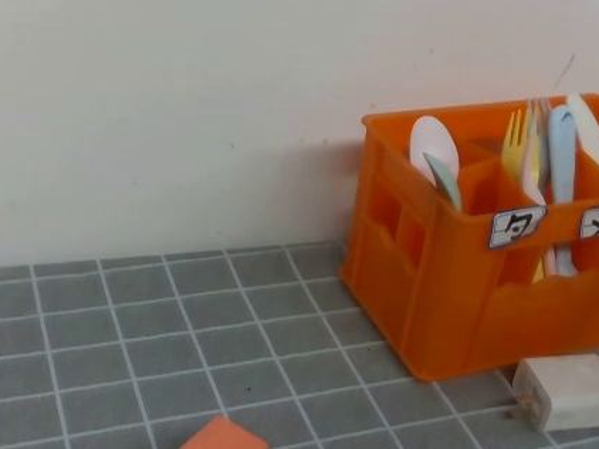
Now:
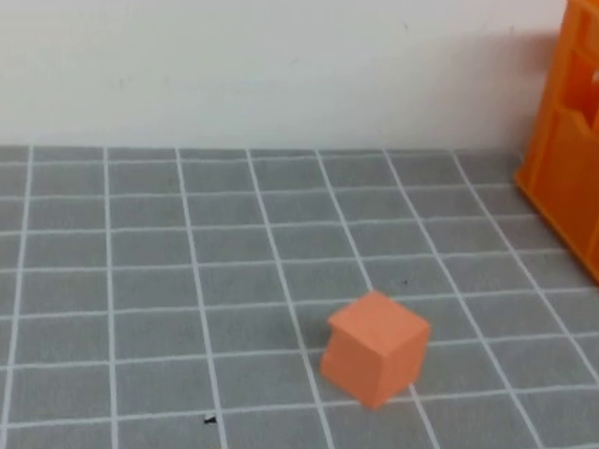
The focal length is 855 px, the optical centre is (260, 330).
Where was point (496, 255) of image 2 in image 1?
[326, 352]
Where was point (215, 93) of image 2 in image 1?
[62, 214]
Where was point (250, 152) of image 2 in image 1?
[101, 263]
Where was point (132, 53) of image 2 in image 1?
out of view
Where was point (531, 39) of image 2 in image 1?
[343, 150]
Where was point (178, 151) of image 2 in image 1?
[32, 268]
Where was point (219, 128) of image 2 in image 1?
[69, 243]
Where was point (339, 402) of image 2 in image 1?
out of view
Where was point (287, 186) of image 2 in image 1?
[138, 297]
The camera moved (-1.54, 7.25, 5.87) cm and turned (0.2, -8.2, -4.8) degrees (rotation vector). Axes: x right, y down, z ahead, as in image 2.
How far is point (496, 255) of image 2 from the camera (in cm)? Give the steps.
Same point in image 1: (326, 352)
Lens distortion: small
Corrected for the turn = (326, 352) rotated by (-0.2, 8.2, 4.8) degrees = (449, 366)
Parallax in y = 366 - 255 = 111 px
Pixels from centre = 366 - 330 = 36 px
Depth = (focal length * move down - pixels from centre * move ahead) / parallax = (855 * 7.25 - 36 * 5.87) / 111 = (6198.75 - 211.32) / 111 = 5987.43 / 111 = 53.9 cm
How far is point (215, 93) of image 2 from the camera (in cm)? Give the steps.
Same point in image 1: (62, 214)
Lens distortion: small
Corrected for the turn = (62, 214) rotated by (-0.2, 8.2, 4.8) degrees = (198, 209)
Parallax in y = 209 - 93 = 116 px
Pixels from centre = 209 - 330 = -121 px
Depth = (focal length * move down - pixels from centre * move ahead) / parallax = (855 * 7.25 - (-121) * 5.87) / 116 = (6198.75 - (-710.27)) / 116 = 6909.02 / 116 = 59.6 cm
